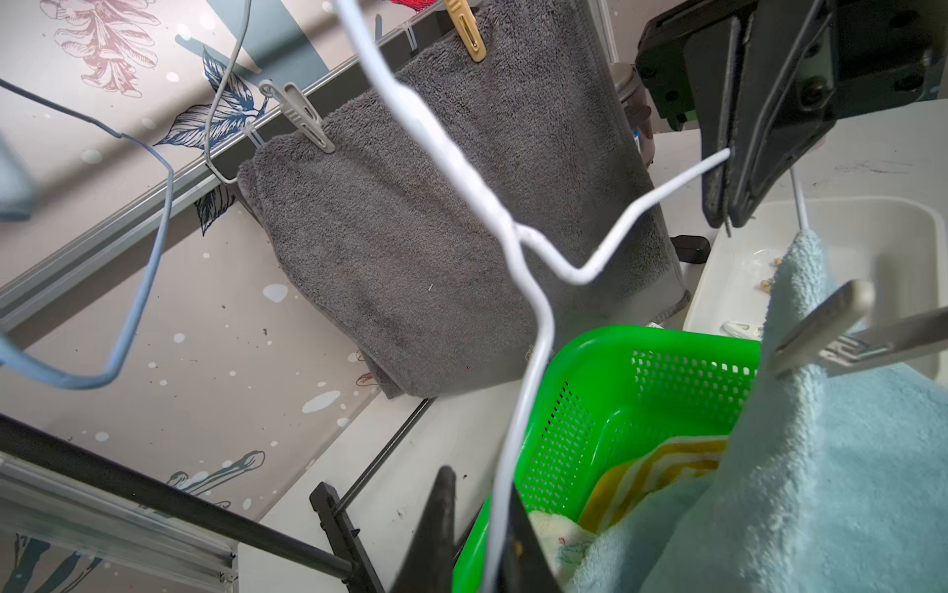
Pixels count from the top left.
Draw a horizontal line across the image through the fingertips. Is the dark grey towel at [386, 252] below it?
No.

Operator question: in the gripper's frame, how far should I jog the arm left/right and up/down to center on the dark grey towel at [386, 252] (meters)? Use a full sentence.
The sideways and vertical offset from the gripper's axis to the dark grey towel at [386, 252] is 0.096 meters left and 0.047 meters down.

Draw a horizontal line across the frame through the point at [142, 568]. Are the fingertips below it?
No.

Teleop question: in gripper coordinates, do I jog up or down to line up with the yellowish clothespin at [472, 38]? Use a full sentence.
For pointing at the yellowish clothespin at [472, 38], the required vertical shift in the tool frame is up.

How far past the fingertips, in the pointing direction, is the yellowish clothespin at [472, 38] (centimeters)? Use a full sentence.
The along-axis distance from the fingertips to the yellowish clothespin at [472, 38] works out to 26.2 centimeters.

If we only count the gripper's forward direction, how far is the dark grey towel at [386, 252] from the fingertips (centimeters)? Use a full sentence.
The approach depth from the fingertips to the dark grey towel at [386, 252] is about 29.3 centimeters.

